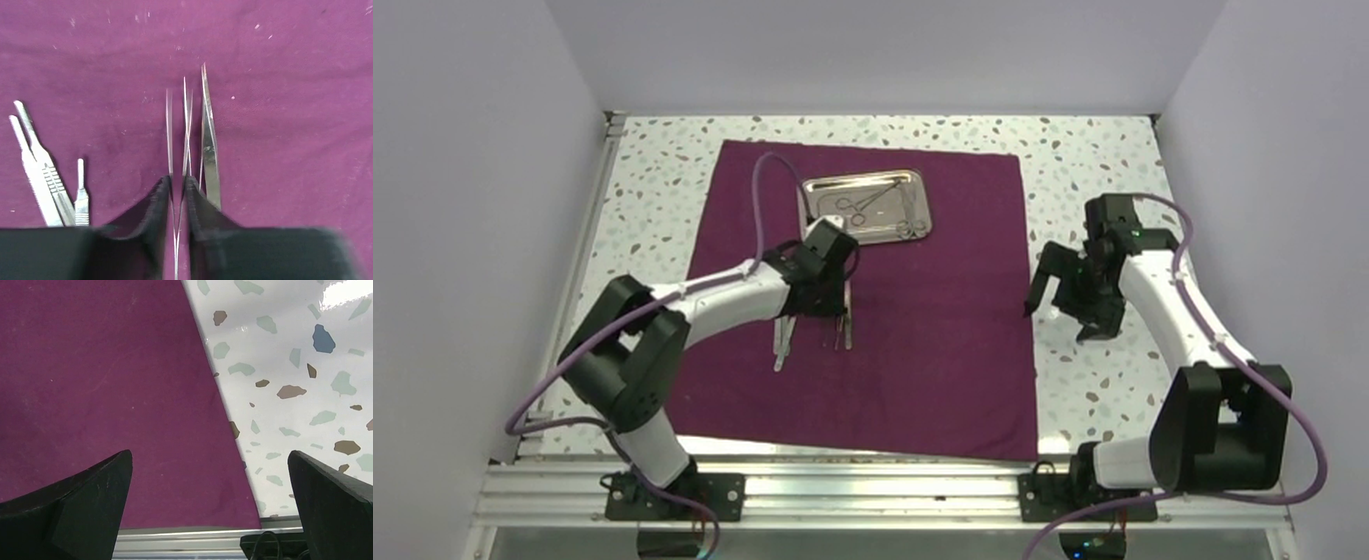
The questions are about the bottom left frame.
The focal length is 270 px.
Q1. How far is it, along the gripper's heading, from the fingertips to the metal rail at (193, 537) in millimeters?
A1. 36 mm.

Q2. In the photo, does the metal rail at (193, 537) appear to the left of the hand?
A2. Yes.

